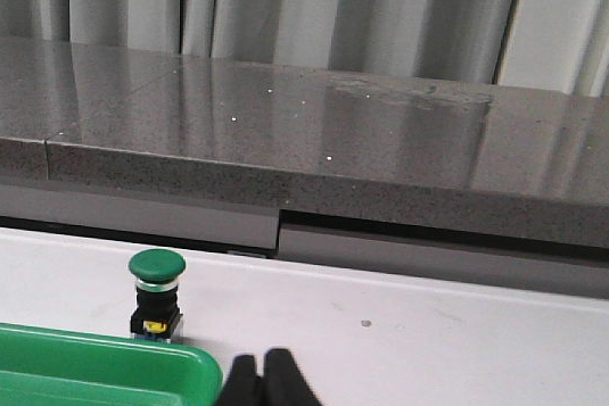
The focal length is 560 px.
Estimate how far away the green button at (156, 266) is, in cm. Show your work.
Actual size ≈ 3.7 cm
Opposite edges: (129, 266), (184, 266)
Size in pixels = 184 − 129 = 55 px
Depth = focal length × actual size / size in pixels = 560 × 3.7 / 55 = 37.7 cm
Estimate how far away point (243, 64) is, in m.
0.968
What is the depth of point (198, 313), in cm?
46.4
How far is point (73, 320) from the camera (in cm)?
44.3
